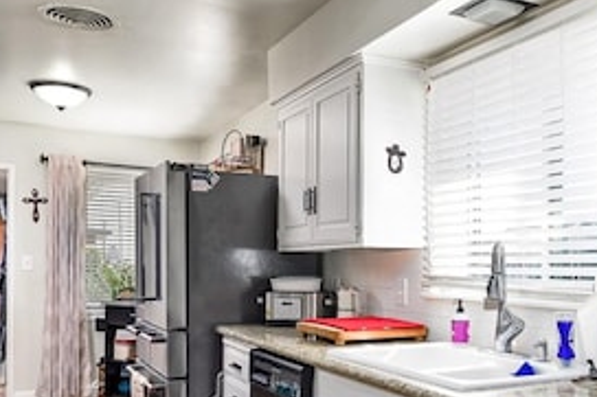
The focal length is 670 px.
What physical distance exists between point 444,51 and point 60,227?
428 centimetres

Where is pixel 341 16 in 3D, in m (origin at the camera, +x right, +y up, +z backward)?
(0.22, 0.83, -3.22)

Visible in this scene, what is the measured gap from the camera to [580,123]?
2.24 metres

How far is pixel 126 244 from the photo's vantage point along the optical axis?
21.8 ft

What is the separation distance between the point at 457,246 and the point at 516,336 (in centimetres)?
65

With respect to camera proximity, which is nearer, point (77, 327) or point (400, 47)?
point (400, 47)

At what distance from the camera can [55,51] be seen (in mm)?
4294

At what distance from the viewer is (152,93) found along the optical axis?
5180 mm

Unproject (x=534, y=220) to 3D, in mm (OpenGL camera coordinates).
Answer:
(895, -83, -2441)

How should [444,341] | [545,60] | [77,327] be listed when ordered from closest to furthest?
[545,60] < [444,341] < [77,327]

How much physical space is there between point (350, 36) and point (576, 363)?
178cm

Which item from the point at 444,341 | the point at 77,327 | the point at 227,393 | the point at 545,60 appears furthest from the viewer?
the point at 77,327

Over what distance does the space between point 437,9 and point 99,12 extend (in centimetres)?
186

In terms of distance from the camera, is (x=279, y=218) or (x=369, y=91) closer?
(x=369, y=91)

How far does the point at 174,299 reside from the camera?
3665 mm

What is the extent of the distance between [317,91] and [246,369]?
1.44m

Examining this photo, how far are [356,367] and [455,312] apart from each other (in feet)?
2.71

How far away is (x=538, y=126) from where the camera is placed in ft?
8.05

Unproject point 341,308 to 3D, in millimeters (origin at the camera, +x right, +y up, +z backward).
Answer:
(244, -606, -3618)

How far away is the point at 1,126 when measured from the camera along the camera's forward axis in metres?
6.27

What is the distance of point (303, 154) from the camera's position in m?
3.63

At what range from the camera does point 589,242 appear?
7.11 ft

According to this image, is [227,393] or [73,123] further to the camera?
[73,123]
